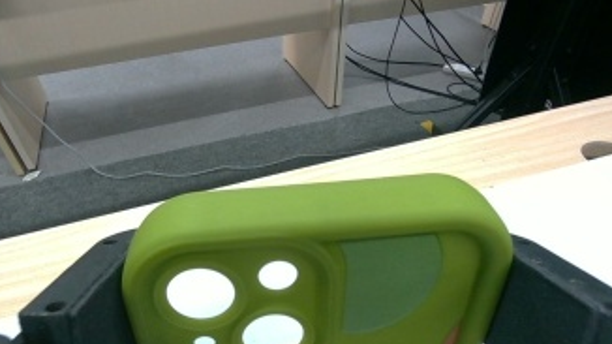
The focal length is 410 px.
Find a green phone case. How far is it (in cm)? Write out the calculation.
Pixel: (312, 292)
Edges: (128, 311), (492, 311)
Size in the image = 492 - 128 = 364 px
Real size ≈ 7.5 cm
Depth = focal length × real size / size in the image = 410 × 7.5 / 364 = 8.4 cm
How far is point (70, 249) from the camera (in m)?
0.305
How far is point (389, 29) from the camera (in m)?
2.136
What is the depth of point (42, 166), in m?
1.541
